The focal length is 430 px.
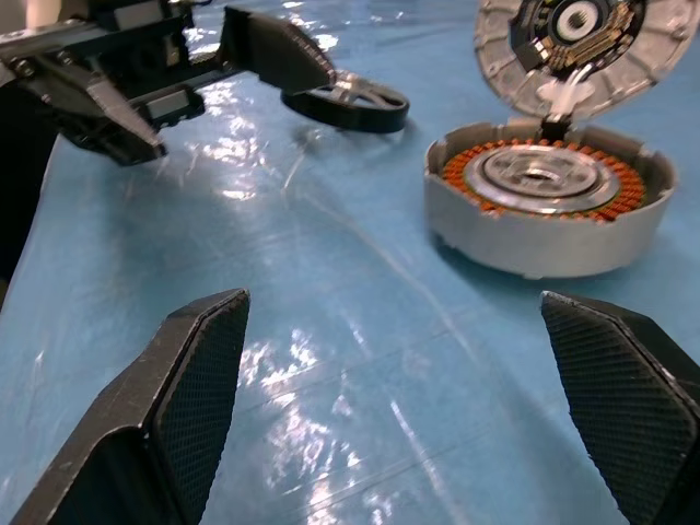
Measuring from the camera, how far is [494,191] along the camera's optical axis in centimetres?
17.3

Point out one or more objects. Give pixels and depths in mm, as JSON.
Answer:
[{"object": "housing", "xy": [548, 198], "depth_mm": 166}]

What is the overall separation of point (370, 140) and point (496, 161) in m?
0.113

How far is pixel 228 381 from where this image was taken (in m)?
0.087

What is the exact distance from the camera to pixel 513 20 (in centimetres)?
20.1

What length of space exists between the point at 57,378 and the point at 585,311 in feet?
0.563

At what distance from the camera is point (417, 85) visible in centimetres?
35.5

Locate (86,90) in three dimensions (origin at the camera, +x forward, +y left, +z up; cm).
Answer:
(13.8, 8.3, 5.5)

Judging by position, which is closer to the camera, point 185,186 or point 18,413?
point 18,413

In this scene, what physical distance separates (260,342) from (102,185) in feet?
0.558

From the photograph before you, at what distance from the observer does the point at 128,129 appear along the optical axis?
0.432 feet

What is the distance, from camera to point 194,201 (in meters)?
0.240

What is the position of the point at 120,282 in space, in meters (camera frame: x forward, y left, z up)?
(0.193, 0.101, -0.009)

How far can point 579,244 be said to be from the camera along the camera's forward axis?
0.502ft

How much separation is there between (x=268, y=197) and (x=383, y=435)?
0.149 m

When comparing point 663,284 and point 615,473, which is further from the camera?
point 663,284

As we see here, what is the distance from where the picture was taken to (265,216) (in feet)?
0.740

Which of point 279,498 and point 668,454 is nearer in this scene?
point 668,454
